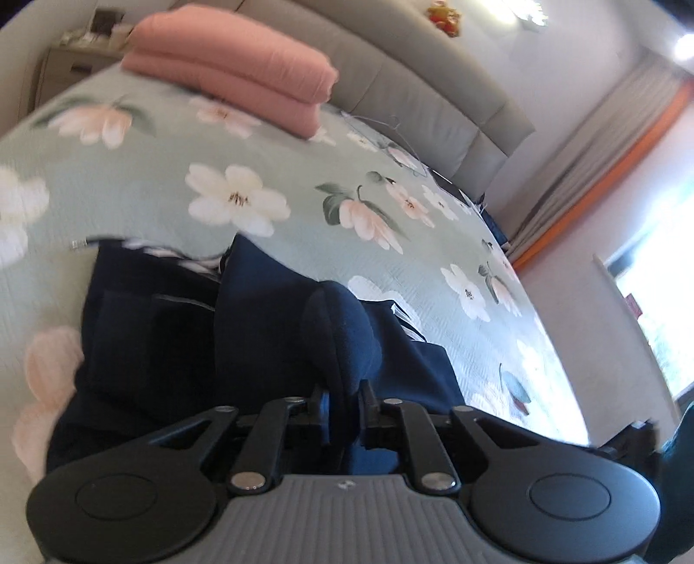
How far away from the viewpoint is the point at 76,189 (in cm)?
30.9

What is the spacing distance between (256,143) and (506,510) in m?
0.72

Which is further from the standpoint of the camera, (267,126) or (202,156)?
(267,126)

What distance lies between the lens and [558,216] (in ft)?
5.49

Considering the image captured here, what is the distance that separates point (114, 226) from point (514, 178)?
7.363ft

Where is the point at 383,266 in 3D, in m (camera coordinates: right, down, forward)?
(0.075, -0.068, 0.588)

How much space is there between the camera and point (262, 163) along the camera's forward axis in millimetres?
579

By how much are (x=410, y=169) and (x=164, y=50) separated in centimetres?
90.8

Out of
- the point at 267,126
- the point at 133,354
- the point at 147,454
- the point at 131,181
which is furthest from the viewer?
the point at 267,126

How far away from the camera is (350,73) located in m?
1.11

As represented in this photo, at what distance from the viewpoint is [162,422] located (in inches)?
8.22

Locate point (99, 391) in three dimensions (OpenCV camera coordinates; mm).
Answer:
(-195, 70, 202)

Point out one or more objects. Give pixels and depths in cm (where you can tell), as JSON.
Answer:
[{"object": "bright window", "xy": [651, 277]}, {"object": "nightstand", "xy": [73, 73]}, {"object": "large navy blue garment", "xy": [182, 339]}, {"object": "floral bedspread", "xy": [165, 173], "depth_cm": 42.1}, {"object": "grey headboard", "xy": [412, 100], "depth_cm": 125.2}]

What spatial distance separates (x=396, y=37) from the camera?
3.364 ft

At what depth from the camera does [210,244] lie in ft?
1.29

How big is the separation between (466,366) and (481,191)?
1561 mm

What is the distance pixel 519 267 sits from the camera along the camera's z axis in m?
1.94

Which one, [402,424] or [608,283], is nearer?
[402,424]
